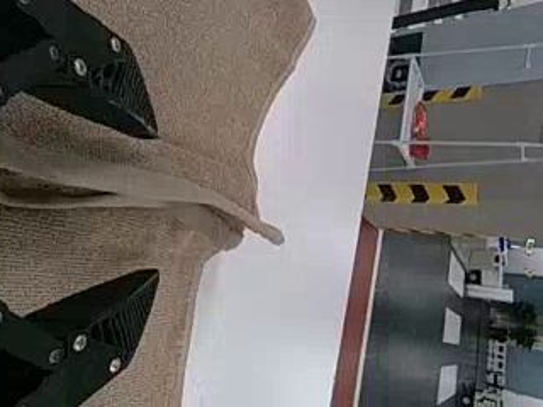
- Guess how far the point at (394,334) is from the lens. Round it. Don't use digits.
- Twelve feet.
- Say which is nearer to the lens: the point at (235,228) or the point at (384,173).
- The point at (235,228).
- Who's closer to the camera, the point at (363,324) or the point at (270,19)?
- The point at (270,19).
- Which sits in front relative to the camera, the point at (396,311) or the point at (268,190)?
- The point at (268,190).
